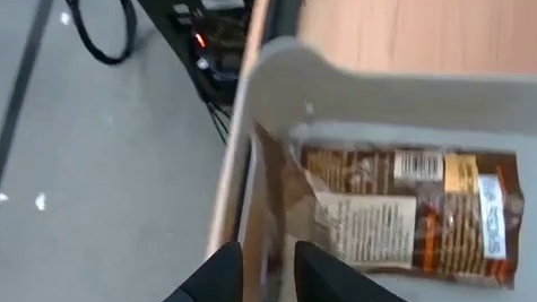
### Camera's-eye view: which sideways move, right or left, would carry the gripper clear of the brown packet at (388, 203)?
Left

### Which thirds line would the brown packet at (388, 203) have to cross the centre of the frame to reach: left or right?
Left

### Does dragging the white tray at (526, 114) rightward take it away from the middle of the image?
Yes

